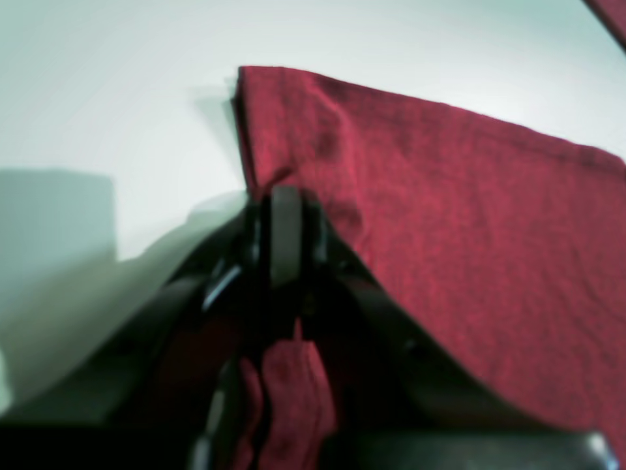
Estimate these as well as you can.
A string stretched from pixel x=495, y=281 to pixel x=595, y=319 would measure 63 mm.
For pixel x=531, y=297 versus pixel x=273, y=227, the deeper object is pixel x=531, y=297.
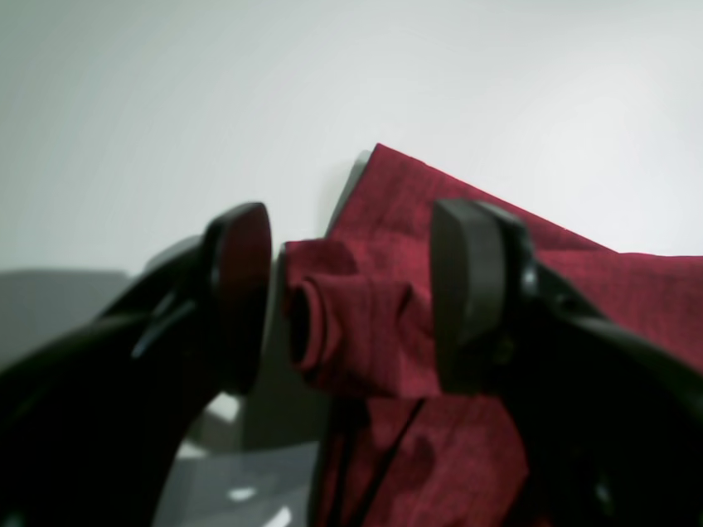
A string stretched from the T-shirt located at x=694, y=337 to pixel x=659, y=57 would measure 176 mm.
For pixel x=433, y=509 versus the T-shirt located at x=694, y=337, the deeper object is the T-shirt located at x=694, y=337.
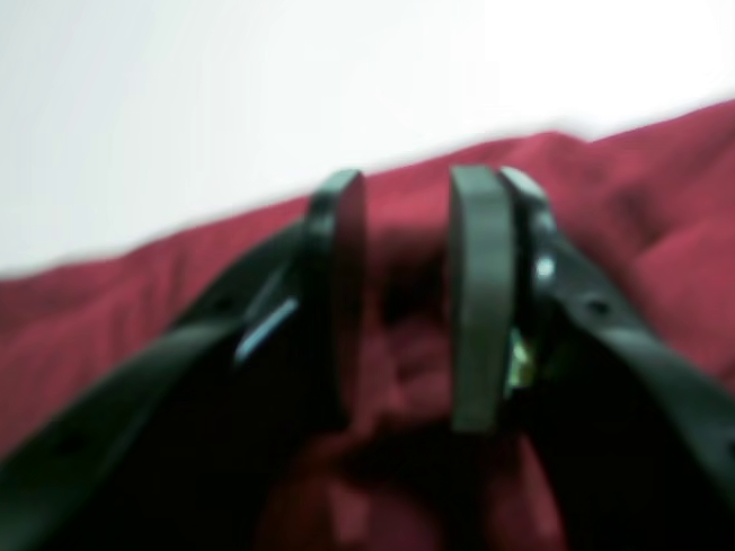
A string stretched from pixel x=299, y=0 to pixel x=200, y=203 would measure 76 mm.
